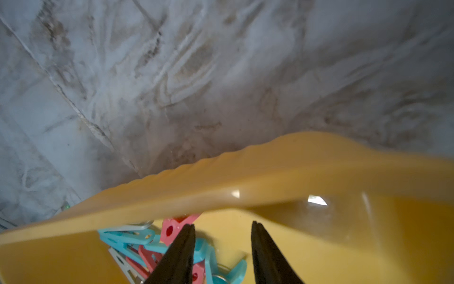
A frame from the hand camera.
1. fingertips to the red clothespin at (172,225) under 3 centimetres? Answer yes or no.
No
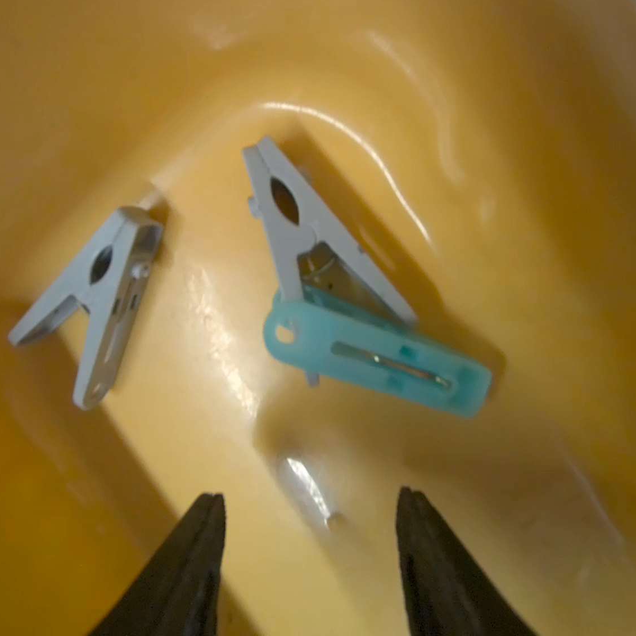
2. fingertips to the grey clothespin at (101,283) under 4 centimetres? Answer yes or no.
No
